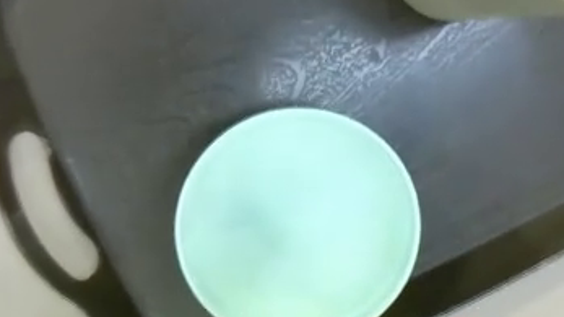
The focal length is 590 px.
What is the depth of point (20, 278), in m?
0.310
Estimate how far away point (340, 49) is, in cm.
31.2
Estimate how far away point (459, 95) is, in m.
0.324
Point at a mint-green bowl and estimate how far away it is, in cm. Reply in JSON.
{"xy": [298, 226], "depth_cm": 31.5}
